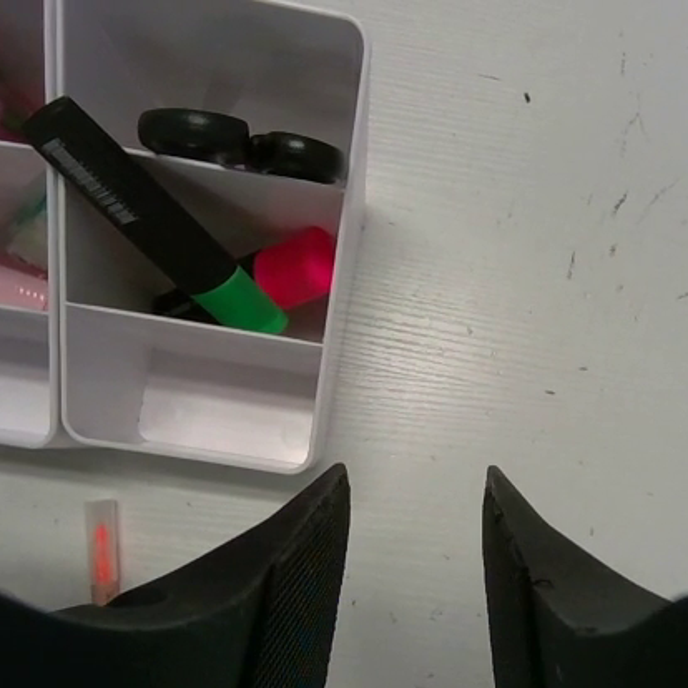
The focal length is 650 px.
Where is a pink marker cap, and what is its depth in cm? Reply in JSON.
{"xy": [293, 270], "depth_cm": 25.6}
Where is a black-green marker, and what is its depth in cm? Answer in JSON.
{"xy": [63, 133], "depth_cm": 19.4}
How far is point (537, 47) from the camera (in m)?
0.353
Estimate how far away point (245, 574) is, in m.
0.086
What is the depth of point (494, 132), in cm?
34.6
